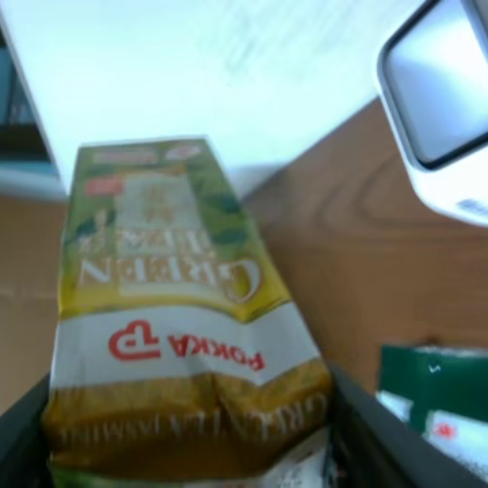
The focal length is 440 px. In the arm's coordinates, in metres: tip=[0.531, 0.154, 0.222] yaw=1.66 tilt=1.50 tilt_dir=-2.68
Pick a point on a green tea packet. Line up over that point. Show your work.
Green tea packet: pixel (453, 391)
Going straight down, the gripper lands: right of the picture
Offset right in the picture ~ -0.150 m
Offset up in the picture ~ 0.092 m
Picture right, in the arm's axes = (cos(yaw), sin(yaw)) = (cos(1.66), sin(1.66)) = (-0.089, 0.996)
Picture up, in the arm's axes = (-sin(yaw), cos(yaw)) = (-0.996, -0.089)
Move = offset right * picture right + offset up * picture up = -0.150 * (-0.089, 0.996) + 0.092 * (-0.996, -0.089) = (-0.078, -0.158) m
Target = tip + move = (0.531, 0.154) + (-0.078, -0.158) = (0.453, -0.004) m
Length of the move = sqrt((-0.078)**2 + (-0.158)**2) = 0.176 m
Already lined up (within 0.02 m)? 0.176 >= 0.02, so no
